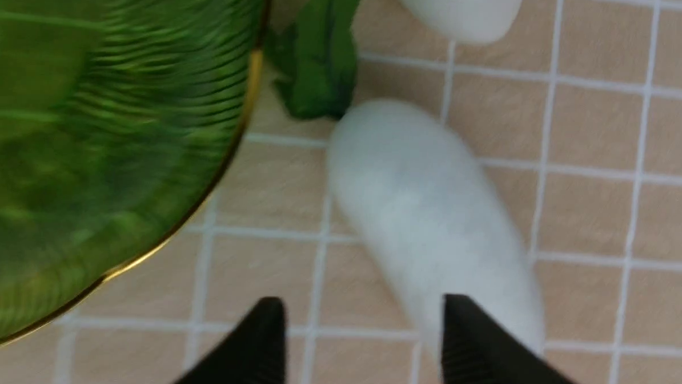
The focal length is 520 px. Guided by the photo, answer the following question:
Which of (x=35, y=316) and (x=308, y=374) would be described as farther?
(x=308, y=374)

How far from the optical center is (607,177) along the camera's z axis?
0.838 feet

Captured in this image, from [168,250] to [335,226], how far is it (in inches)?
2.95

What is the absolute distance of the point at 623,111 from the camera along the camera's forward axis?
0.26 metres

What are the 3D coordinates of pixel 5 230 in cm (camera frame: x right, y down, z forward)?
(-14.3, 1.7, 22.0)

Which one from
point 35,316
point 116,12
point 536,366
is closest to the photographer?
point 536,366

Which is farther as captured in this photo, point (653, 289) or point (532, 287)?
point (653, 289)

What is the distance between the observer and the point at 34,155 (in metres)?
0.22

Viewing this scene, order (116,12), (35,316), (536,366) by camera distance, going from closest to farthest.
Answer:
(536,366)
(35,316)
(116,12)

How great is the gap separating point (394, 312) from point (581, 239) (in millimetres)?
98

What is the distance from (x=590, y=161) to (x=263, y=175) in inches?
6.25

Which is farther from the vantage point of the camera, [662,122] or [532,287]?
[662,122]

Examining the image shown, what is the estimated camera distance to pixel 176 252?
0.23m

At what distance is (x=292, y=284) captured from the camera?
0.23m

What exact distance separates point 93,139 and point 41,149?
2.2cm

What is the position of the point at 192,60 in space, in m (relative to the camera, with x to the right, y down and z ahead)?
(-0.066, -0.058, 0.229)

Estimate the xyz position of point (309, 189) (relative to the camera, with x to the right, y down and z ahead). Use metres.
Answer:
(-0.014, -0.001, 0.237)

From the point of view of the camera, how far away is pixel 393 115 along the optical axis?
219 mm

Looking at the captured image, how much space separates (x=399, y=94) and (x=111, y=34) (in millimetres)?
132

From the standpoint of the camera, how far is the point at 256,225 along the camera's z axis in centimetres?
23.4

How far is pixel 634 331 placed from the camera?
102 millimetres

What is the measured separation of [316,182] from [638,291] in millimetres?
167

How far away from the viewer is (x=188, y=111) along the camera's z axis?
229mm
